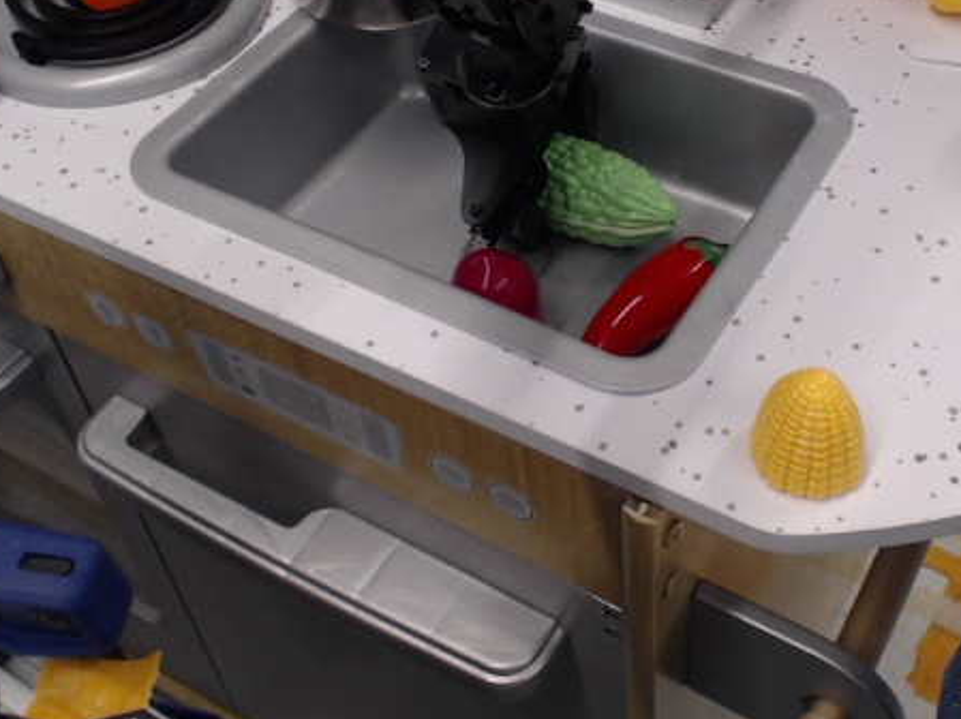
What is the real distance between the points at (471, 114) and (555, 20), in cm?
7.1
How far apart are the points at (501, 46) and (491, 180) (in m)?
0.08
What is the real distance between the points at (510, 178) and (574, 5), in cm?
8.5
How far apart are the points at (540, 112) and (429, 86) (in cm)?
4.5
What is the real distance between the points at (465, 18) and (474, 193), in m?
0.09
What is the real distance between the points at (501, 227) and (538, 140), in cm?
4.3
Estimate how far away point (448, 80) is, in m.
0.51
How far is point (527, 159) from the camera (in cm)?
53.5
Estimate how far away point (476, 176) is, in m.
0.53
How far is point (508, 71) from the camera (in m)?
0.48
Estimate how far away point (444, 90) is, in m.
0.52
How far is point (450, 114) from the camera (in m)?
0.53
